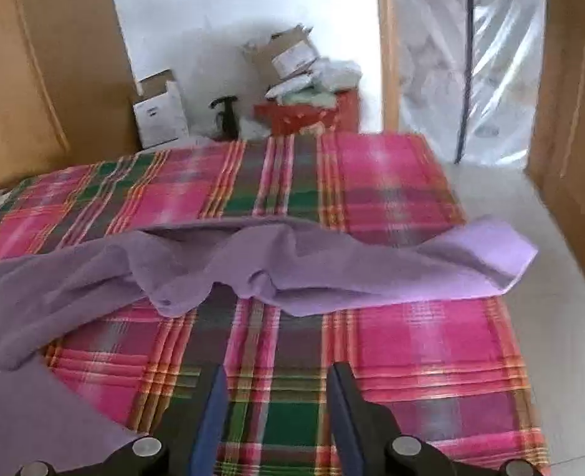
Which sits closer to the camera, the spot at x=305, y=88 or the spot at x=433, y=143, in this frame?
spot at x=305, y=88

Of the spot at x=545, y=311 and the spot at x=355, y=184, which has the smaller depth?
spot at x=355, y=184

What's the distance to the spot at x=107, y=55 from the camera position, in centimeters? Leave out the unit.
114.3

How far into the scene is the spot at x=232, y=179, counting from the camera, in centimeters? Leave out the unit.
51.7

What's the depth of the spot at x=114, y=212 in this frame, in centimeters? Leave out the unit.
49.1

